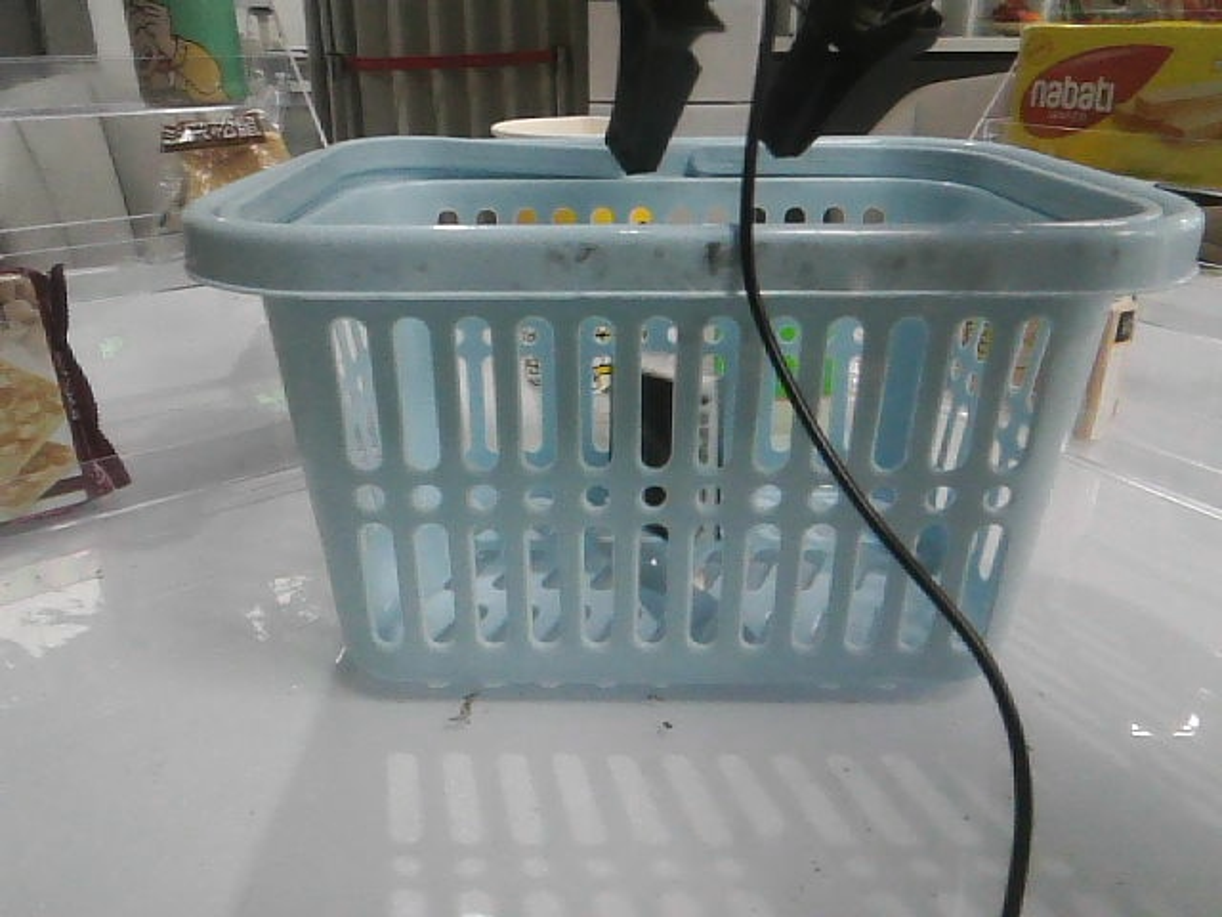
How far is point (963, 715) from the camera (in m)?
0.350
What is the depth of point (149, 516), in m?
0.494
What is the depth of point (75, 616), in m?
0.410
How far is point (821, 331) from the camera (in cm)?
28.5
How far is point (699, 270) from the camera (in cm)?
25.9
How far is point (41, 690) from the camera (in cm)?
36.5
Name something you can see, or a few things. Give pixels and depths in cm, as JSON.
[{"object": "clear acrylic display shelf", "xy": [1152, 409], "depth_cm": 62.2}, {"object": "green cartoon snack bag", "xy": [186, 52], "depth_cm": 58.7}, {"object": "yellow nabati wafer box", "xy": [1142, 100], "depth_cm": 58.6}]
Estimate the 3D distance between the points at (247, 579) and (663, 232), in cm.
28.5
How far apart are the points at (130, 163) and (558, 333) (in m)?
1.613
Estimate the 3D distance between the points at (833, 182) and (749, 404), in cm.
21.1
